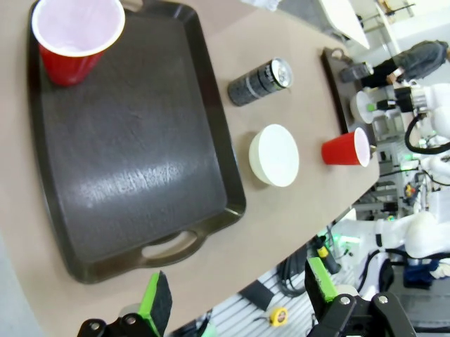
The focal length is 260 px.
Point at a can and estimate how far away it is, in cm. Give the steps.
Location: (260, 82)
Endpoints: (253, 69), (265, 96)
Span in pixels = sqrt((265 - 253)^2 + (96 - 69)^2) = 30 px
True span ≈ 4.9 cm
Depth = focal length * true span / span in pixels = 260 * 4.9 / 30 = 42.5 cm
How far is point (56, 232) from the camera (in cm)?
25.2
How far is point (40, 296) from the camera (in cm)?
23.5
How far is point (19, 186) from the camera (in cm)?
23.8
